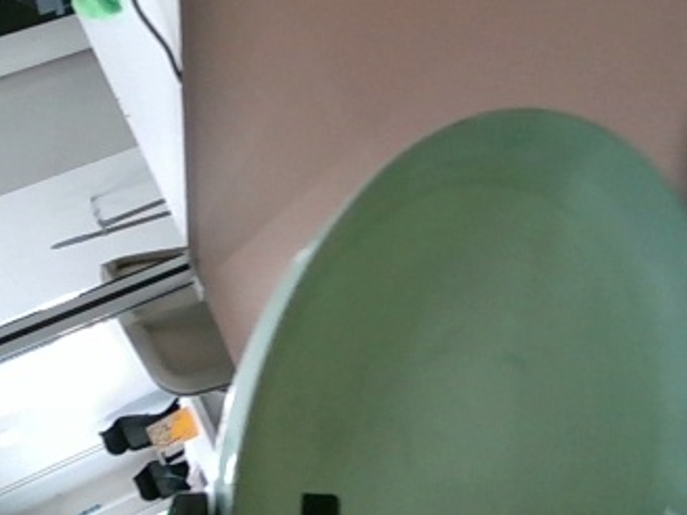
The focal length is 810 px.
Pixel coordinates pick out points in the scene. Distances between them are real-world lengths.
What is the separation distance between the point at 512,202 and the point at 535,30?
0.098 meters

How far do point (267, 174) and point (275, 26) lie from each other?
0.168 m

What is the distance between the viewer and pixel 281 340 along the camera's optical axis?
171 mm

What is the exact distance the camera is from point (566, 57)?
0.262 m

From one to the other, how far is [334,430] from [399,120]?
0.740 feet

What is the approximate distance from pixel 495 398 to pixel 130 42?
857mm

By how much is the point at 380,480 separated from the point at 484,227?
6.7 cm

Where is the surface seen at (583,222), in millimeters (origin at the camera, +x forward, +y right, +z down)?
(206, 60, -9)

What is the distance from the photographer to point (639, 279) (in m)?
0.215

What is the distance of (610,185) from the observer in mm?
204

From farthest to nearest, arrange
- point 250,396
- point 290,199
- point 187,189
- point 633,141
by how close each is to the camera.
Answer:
point 187,189
point 290,199
point 633,141
point 250,396

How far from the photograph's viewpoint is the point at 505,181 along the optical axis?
196 mm

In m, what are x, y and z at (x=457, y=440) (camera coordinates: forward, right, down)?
(0.211, 0.029, 0.047)

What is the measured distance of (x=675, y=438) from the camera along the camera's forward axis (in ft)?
0.747

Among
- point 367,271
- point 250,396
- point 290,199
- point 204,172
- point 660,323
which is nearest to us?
point 250,396

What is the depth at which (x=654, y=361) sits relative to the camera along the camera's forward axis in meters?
0.223

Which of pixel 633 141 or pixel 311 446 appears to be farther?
pixel 633 141

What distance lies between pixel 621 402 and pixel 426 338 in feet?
0.206

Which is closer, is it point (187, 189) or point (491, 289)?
point (491, 289)

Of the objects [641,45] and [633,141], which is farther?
[633,141]

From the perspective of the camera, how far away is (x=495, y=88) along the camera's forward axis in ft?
1.005

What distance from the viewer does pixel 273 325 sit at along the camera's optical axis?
16.9 cm

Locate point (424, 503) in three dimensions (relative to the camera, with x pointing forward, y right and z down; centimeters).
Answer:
(20.6, 2.0, 6.2)
